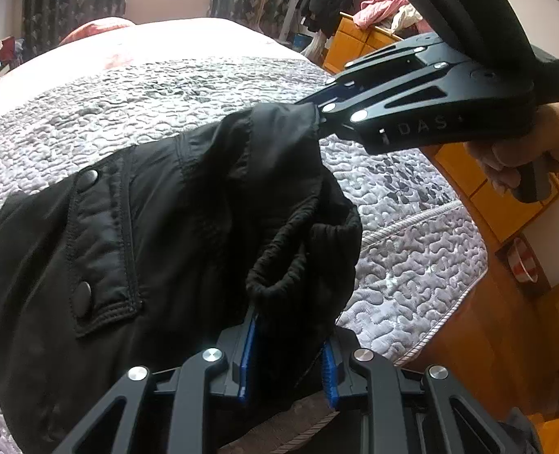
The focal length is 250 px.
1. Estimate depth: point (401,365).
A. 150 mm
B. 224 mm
B
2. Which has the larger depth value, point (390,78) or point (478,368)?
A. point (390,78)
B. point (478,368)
B
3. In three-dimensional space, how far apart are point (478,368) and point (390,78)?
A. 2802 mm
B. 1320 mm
B
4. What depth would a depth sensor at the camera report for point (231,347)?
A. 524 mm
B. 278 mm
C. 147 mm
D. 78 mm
D
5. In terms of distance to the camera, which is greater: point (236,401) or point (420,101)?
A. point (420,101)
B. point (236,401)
A
